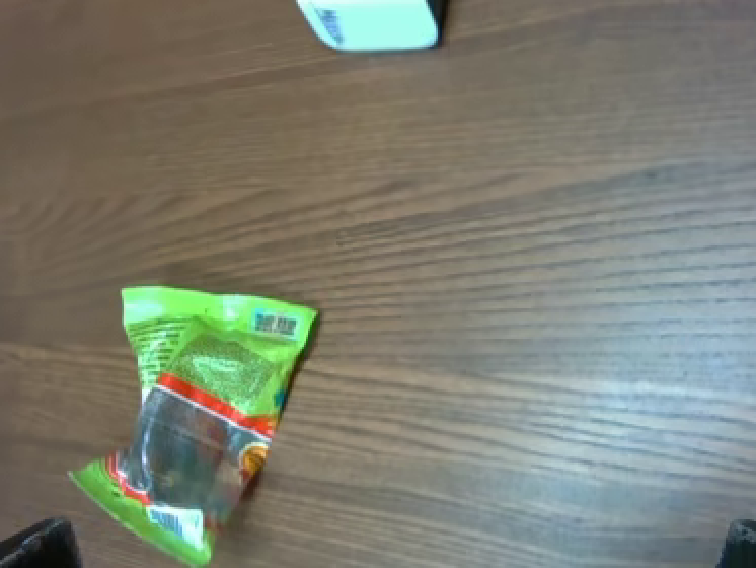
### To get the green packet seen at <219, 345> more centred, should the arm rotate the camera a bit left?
yes

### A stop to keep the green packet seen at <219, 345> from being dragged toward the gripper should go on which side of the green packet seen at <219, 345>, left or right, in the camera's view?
right

